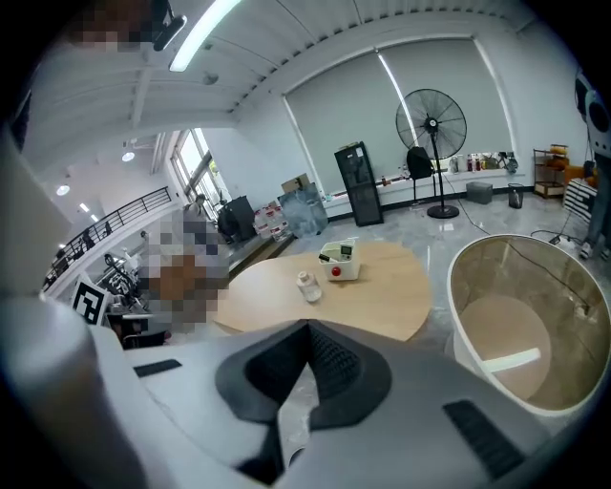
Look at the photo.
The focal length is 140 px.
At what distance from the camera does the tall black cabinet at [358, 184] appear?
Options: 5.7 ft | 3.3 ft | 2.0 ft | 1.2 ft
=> 5.7 ft
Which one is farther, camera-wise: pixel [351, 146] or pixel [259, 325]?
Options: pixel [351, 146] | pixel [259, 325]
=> pixel [351, 146]
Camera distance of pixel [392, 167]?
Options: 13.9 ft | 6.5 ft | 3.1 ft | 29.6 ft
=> 6.5 ft
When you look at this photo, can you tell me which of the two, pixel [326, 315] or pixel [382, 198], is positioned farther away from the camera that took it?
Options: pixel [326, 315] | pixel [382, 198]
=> pixel [382, 198]
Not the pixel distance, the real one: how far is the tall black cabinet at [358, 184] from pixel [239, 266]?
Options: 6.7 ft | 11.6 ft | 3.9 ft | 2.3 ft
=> 6.7 ft
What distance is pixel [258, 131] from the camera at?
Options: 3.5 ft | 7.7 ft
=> 7.7 ft
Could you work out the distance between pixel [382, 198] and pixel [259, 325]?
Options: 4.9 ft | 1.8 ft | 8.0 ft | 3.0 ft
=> 8.0 ft
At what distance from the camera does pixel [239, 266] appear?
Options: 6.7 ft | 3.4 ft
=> 6.7 ft
